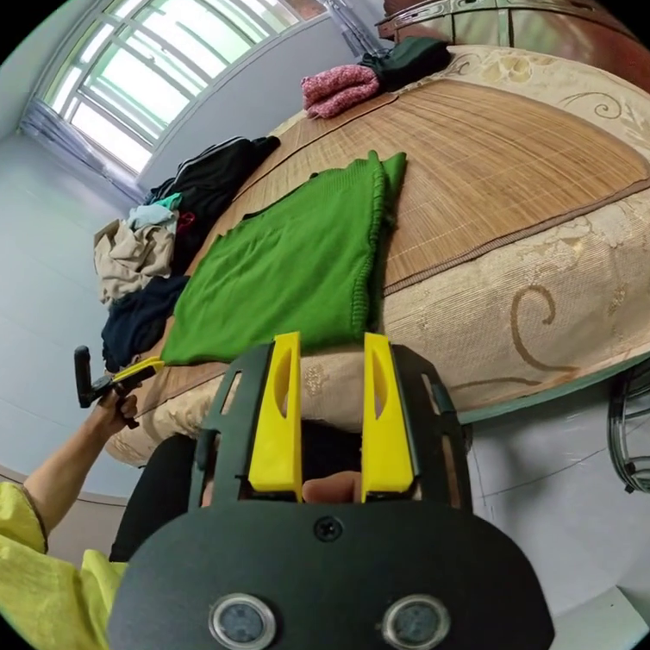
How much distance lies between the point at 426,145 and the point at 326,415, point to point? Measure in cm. about 42.6 cm
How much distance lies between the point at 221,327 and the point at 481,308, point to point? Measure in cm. about 31.9 cm
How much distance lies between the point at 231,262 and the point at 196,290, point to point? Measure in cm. about 10.2 cm
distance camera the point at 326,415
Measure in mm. about 248 mm
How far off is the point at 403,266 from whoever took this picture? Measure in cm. about 21.6 cm
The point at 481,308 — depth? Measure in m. about 0.165 m
